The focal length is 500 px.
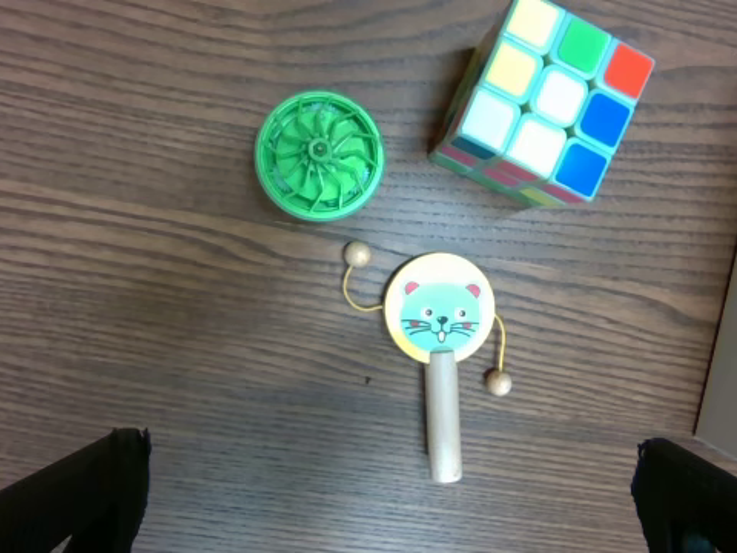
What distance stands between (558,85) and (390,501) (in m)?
0.195

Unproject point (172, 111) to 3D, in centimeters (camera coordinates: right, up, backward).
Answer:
(-8.3, 7.0, -21.6)

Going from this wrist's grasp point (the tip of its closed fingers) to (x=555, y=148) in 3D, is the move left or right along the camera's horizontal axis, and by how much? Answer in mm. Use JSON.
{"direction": "right", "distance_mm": 61}

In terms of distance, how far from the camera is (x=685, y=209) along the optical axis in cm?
23.6

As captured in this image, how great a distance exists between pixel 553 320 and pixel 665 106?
0.116 metres

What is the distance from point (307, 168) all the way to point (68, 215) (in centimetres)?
10.6

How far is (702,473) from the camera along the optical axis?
7.4 centimetres

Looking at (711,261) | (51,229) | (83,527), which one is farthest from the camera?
(711,261)

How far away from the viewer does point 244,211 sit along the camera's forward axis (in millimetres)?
222

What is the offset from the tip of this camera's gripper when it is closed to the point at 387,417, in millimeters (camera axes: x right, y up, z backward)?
(5, -32, -139)

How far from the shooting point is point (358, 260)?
0.715 feet

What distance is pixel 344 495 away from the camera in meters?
0.235

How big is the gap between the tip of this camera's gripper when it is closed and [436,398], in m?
0.130

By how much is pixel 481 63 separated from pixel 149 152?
5.58 inches

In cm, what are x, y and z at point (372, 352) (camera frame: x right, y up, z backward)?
(0.2, -3.5, -23.1)

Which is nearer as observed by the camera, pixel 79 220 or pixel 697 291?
pixel 79 220

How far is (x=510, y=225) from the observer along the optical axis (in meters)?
0.230

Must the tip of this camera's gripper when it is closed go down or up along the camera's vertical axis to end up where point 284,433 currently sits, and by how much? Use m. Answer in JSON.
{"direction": "down", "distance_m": 0.038}

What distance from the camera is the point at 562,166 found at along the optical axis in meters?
0.173

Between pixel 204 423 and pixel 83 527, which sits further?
pixel 204 423

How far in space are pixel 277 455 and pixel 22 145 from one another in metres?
0.172

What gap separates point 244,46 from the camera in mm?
216

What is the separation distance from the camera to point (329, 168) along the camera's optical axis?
0.200 metres

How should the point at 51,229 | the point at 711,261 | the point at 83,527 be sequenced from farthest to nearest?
the point at 711,261
the point at 51,229
the point at 83,527

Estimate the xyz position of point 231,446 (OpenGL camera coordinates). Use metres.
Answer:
(-0.062, -0.077, -0.230)

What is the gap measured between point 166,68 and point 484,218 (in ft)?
0.501
